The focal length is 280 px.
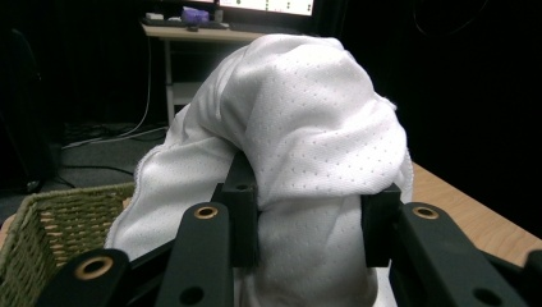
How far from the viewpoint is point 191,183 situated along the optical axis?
4.23 inches

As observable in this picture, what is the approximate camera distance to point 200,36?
1.235m

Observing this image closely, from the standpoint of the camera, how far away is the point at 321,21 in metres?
1.712

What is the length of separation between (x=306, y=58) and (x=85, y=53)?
1909 millimetres

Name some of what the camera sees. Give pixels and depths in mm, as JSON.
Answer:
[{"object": "woven basket", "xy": [58, 224], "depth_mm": 303}, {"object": "white cloth", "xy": [301, 146], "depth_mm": 78}]

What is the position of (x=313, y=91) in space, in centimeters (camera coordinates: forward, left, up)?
(8.2, -1.3, 1.8)

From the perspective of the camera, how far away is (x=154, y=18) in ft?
4.468

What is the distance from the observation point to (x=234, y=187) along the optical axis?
0.080 m

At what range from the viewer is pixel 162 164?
11.3cm

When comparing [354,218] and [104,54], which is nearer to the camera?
[354,218]

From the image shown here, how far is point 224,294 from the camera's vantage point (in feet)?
0.159

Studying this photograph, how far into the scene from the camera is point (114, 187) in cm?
31.5

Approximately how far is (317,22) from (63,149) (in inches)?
66.20

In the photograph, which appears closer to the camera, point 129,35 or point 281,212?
point 281,212

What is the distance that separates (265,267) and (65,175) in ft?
5.411

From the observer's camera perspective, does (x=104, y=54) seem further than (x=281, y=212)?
Yes

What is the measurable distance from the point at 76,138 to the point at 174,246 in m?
1.950

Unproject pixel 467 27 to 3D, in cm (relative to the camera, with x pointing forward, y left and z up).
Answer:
(107.8, -77.6, 49.4)
